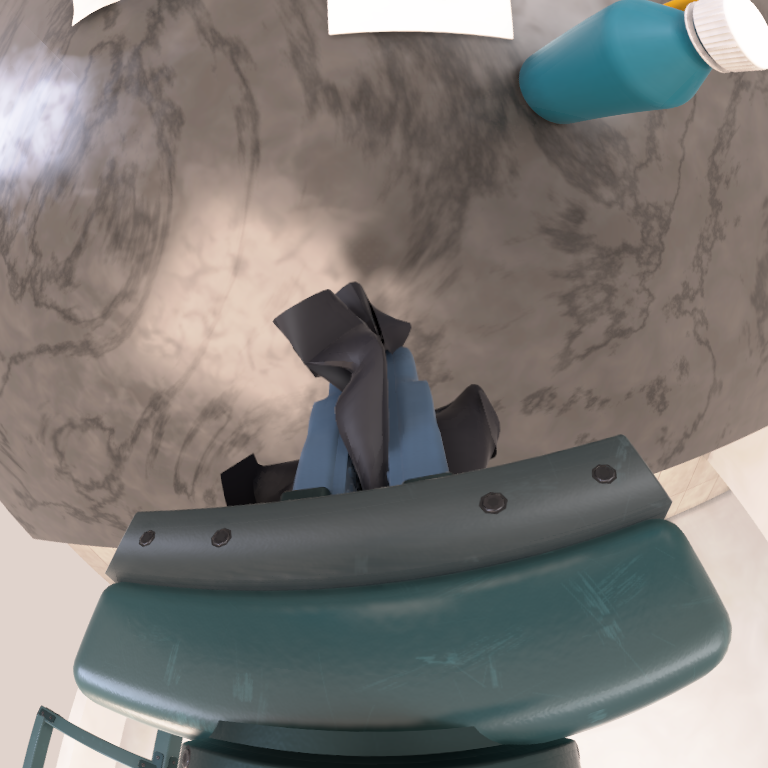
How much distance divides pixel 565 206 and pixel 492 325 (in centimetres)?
11.5

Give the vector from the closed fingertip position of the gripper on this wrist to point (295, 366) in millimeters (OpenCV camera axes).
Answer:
(-72, -10, 155)

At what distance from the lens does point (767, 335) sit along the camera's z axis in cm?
29.0

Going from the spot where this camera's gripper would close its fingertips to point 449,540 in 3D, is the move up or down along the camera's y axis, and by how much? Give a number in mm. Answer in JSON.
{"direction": "down", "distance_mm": 29}

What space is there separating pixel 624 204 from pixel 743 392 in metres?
0.35

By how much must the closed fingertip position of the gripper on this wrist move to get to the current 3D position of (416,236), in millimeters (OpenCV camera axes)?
(27, -103, 101)

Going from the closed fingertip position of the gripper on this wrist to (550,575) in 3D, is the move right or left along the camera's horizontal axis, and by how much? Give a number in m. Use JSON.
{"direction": "right", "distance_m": 0.026}

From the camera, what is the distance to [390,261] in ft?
0.86

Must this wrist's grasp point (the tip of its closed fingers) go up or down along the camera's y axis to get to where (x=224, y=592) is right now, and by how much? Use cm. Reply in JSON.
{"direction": "down", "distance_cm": 4.0}

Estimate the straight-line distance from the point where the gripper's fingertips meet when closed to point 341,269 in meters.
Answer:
0.14

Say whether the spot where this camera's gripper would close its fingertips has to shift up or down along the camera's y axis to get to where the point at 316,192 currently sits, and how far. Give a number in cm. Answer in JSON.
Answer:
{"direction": "up", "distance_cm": 13.1}

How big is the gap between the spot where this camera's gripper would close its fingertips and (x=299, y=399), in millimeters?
188

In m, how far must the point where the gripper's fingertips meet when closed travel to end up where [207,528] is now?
0.10

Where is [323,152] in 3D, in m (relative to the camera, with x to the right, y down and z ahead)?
(-0.042, -0.161, 0.220)

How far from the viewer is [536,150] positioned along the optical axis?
0.713 ft

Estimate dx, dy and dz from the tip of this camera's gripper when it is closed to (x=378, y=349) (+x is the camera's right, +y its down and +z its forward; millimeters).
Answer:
(2, -5, -51)

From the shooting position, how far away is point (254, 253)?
0.842 feet

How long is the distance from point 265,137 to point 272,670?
0.28 m

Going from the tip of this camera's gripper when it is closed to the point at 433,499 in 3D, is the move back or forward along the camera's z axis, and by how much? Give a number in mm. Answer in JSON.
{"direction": "back", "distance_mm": 91}

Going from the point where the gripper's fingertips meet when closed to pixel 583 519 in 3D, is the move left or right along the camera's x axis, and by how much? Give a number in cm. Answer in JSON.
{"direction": "right", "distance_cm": 3.4}
